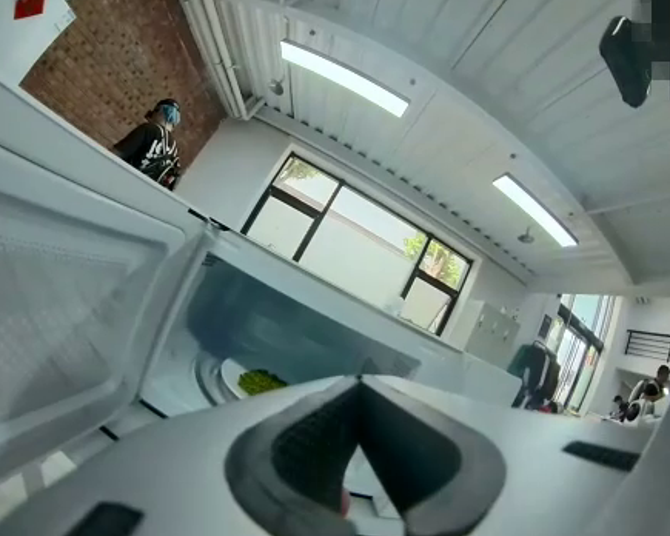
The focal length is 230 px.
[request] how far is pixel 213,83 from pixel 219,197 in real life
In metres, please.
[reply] ~1.353 metres
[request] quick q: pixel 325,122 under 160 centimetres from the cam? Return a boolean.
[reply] false
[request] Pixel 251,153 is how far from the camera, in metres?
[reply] ~2.706 metres
